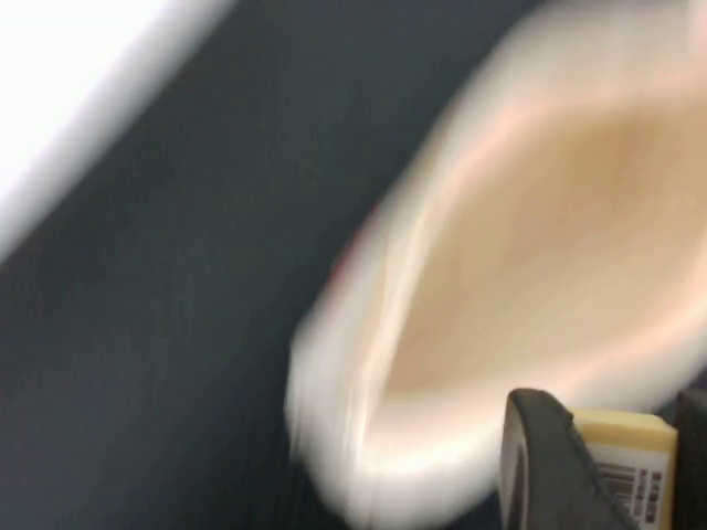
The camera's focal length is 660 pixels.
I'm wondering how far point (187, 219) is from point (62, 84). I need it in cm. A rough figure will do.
about 10 centimetres
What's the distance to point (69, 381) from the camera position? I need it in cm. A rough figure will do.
about 32 centimetres
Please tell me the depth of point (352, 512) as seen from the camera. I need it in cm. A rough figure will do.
about 30 centimetres
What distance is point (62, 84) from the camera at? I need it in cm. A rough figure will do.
about 36 centimetres
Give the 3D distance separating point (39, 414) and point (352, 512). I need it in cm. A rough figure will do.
about 15 centimetres
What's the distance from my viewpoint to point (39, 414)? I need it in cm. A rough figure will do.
about 32 centimetres
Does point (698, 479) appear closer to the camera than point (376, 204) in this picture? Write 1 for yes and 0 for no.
1
